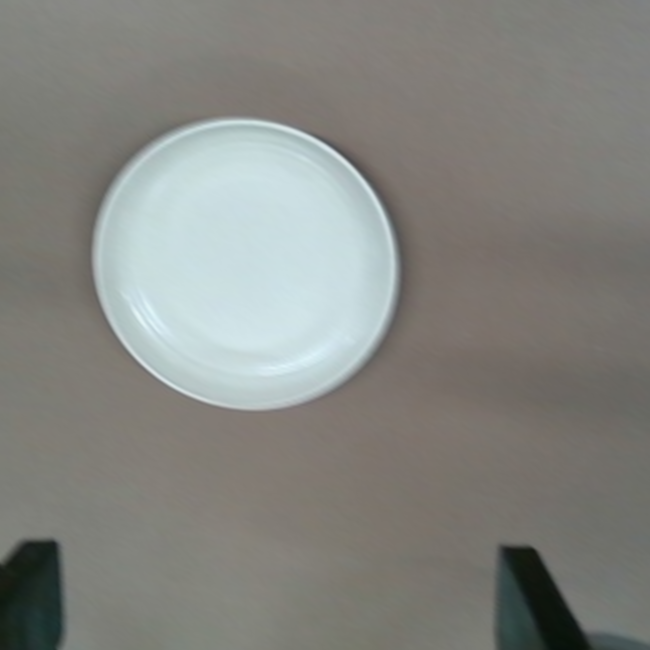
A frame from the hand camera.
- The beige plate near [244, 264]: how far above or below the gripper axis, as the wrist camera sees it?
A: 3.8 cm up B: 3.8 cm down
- A
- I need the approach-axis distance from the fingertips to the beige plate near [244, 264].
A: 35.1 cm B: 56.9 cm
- A
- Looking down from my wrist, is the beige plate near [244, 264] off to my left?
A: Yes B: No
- A
